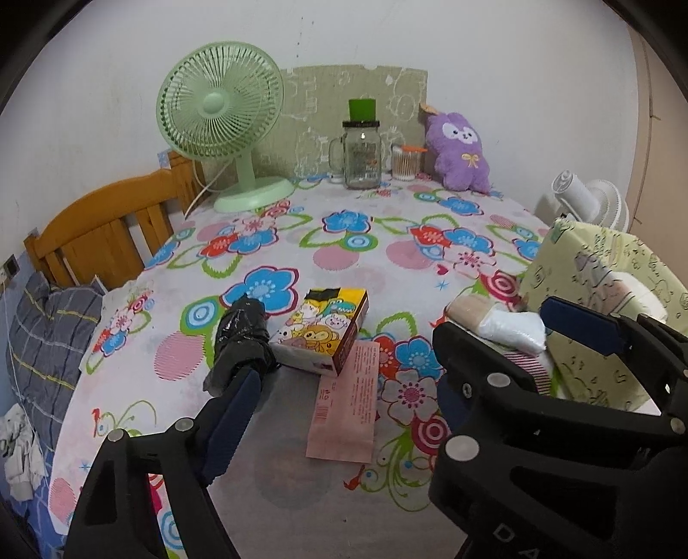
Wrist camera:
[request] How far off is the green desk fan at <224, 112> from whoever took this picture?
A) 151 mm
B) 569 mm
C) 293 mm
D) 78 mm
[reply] C
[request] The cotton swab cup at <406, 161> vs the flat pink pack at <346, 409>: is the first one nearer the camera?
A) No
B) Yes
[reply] A
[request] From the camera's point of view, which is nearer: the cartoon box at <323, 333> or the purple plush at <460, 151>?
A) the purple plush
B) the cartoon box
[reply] B
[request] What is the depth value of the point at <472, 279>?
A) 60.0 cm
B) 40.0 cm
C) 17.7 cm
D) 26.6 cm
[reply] D
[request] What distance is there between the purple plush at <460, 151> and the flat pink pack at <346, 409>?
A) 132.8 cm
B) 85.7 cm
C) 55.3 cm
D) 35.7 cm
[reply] C
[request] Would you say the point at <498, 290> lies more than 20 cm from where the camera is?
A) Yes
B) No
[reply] A
